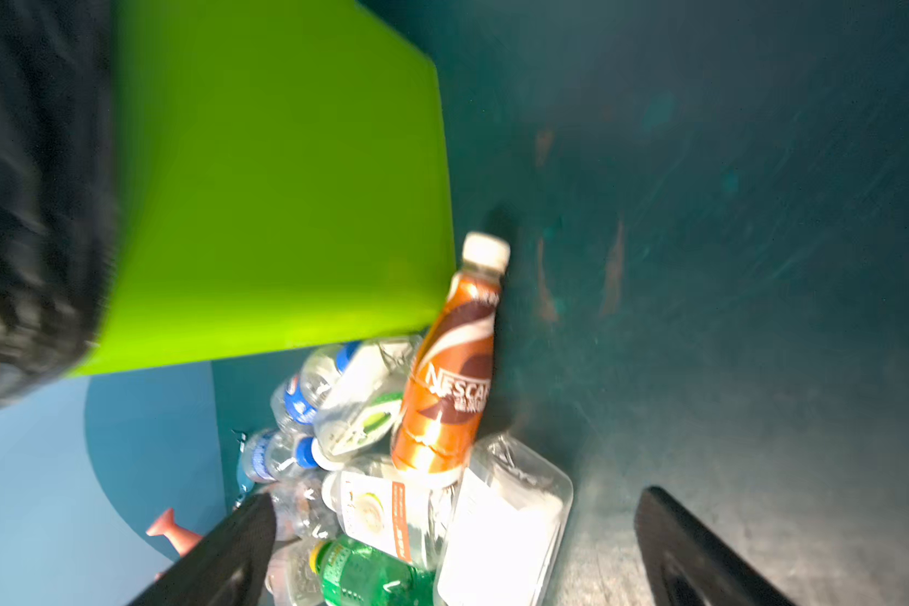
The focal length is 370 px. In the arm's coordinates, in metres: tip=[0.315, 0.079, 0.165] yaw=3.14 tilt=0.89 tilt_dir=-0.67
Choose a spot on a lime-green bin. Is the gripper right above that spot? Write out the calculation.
Lime-green bin: pixel (286, 235)
Where the gripper would land: (635, 405)
Gap right in the picture: about -0.131 m
Gap up in the picture: about 0.090 m
Picture right, in the arm's axes = (cos(yaw), sin(yaw)) = (cos(3.14), sin(3.14)) = (-1.000, 0.002)
Picture up, in the arm's axes = (-sin(yaw), cos(yaw)) = (-0.002, -1.000)
Move = gap right * picture right + gap up * picture up = -0.131 * (-1.000, 0.002) + 0.090 * (-0.002, -1.000) = (0.131, -0.090) m
New position = tip + move = (0.315, 0.079) + (0.131, -0.090) = (0.446, -0.011) m
Distance to move = sqrt(0.131^2 + (-0.090)^2) = 0.159 m
Lined up (within 0.02 m)? 0.159 >= 0.02, so no
